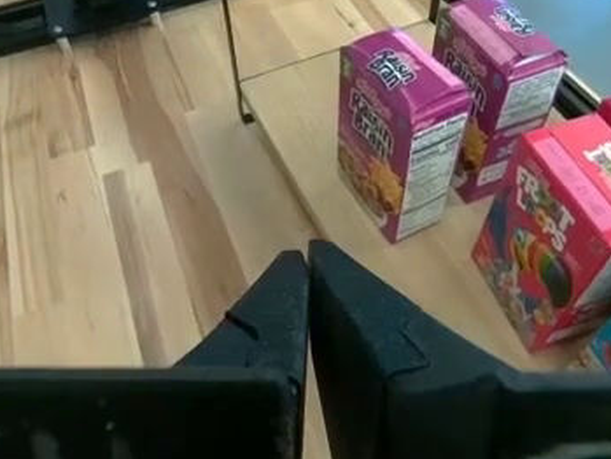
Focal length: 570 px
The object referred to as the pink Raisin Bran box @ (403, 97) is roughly 13.3 centimeters long.
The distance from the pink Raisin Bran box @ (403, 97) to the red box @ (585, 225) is 10.7 centimeters.
